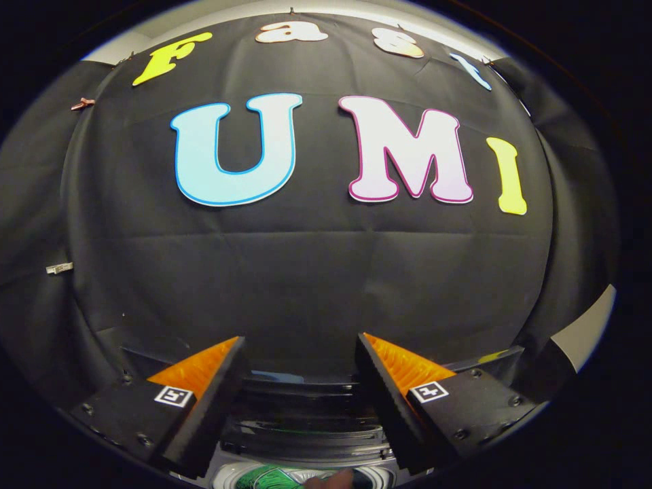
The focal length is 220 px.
Operator: Quick one: depth of the spot at (128, 197)?
Robot: 411 millimeters
Operator: From this vantage point, how far off is the spot at (373, 127)?
Robot: 449 millimeters
Operator: How far into the scene is the spot at (157, 198), counting from the camera?
Robot: 424 millimeters
Operator: Say the depth of the spot at (389, 301).
Robot: 505 millimeters
Operator: Where along the depth axis is the spot at (293, 348), counting from the camera?
Robot: 502 millimeters
Operator: The spot at (488, 215) is it farther from camera than the spot at (265, 88)?
Robot: yep
